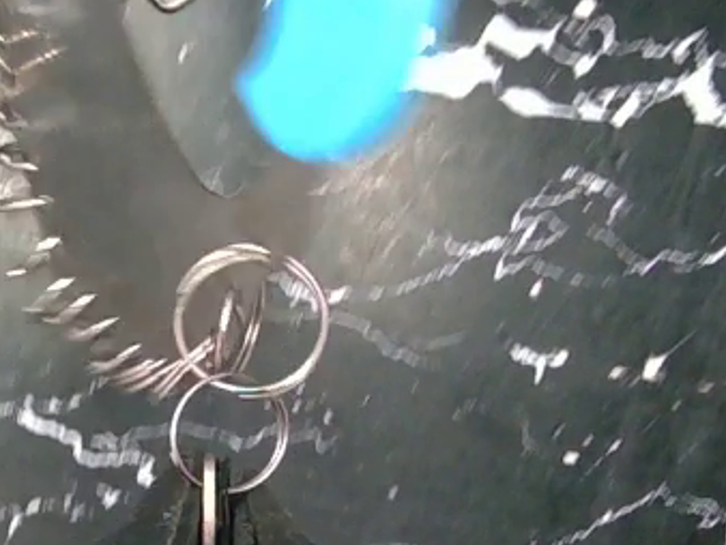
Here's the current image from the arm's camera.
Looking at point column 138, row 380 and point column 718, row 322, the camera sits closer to point column 138, row 380.
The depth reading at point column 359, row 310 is 23cm.
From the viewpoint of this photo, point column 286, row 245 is 22cm away.
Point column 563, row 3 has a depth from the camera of 23cm.
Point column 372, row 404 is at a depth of 23cm.
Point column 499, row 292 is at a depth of 24cm.
